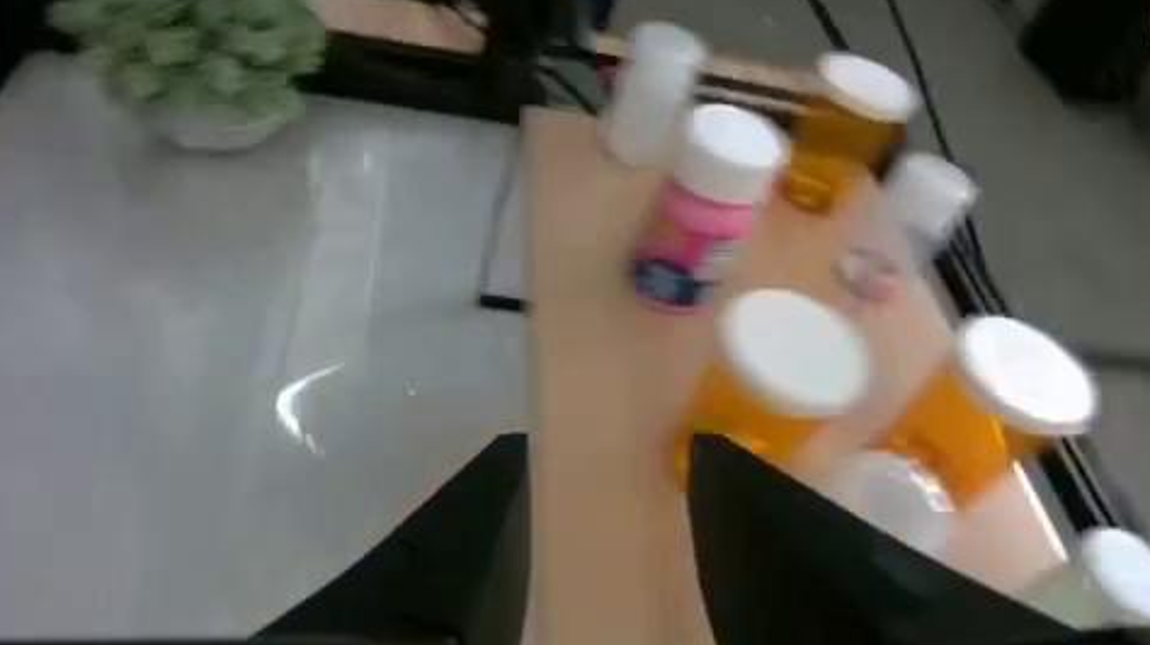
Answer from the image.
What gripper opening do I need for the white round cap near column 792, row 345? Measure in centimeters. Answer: 4.5
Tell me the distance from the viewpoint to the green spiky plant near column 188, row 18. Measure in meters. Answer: 0.459
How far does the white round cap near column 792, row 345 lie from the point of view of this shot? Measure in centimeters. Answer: 22.3
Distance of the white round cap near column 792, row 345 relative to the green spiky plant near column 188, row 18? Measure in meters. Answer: 0.415
